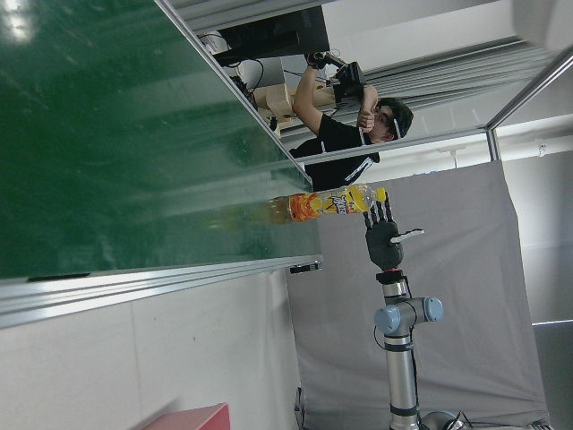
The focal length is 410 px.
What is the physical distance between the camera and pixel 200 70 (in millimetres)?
483

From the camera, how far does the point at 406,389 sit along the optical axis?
3.843 feet

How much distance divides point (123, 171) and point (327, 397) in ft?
5.204

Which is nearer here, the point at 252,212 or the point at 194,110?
the point at 194,110

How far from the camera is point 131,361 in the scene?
0.606m

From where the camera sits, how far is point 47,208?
212mm

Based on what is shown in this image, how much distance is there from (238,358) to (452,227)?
1.027 m

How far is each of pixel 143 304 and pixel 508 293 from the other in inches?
56.07

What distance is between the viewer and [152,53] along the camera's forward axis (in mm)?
364

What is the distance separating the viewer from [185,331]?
2.580 ft

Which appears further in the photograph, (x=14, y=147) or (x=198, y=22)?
(x=198, y=22)

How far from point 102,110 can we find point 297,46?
1.154 m

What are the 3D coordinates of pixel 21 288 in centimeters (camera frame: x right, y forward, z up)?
(-12.3, 19.1, -3.4)

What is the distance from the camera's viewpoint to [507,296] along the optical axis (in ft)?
5.186

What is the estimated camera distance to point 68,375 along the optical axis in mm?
483

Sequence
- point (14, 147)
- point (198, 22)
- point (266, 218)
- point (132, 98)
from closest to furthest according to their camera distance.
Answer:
point (14, 147) < point (132, 98) < point (198, 22) < point (266, 218)

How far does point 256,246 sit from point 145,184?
31.8 centimetres

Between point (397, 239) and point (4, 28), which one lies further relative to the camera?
point (397, 239)

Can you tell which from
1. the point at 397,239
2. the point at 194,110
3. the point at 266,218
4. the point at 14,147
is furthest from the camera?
the point at 397,239

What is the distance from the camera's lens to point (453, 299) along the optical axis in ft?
5.284

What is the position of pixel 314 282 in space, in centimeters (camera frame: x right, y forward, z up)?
(11.0, 170.1, -28.1)

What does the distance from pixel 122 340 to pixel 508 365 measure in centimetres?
149.3

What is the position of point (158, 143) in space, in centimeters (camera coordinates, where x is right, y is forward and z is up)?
(-10.8, 34.6, 5.9)
